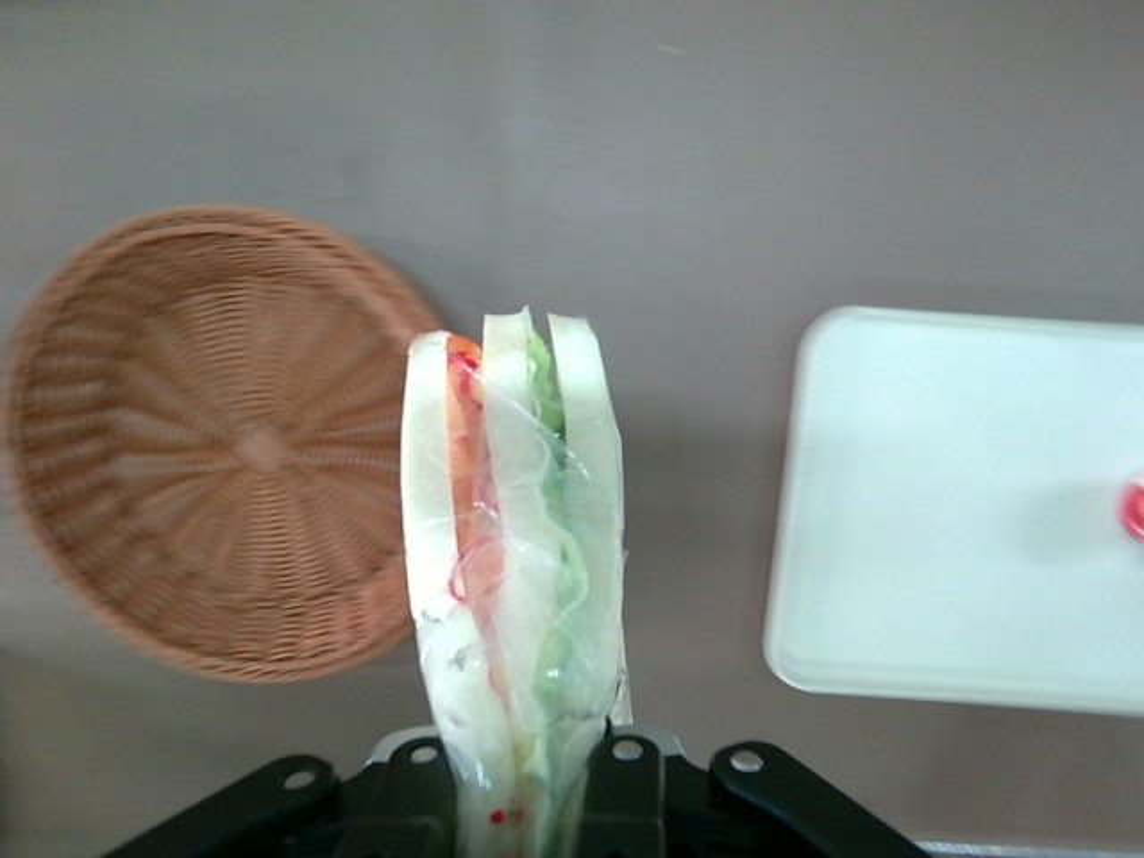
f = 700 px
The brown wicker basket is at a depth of 45 cm.
